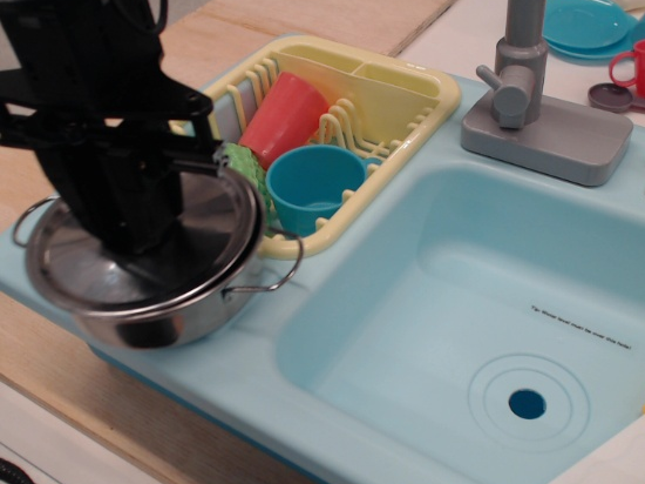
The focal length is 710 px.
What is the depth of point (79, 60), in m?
0.239
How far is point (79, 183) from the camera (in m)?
0.282
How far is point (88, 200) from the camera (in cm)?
28.9
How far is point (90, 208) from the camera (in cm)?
29.2
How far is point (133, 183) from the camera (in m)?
0.267
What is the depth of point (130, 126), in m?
0.262
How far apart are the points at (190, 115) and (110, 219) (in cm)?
8.3
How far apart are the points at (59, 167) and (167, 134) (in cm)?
4.4
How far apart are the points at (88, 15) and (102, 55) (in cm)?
1.4
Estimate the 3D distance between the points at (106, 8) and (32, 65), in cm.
3.2
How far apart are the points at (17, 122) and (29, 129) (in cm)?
0.9
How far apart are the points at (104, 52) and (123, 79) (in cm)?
1.4
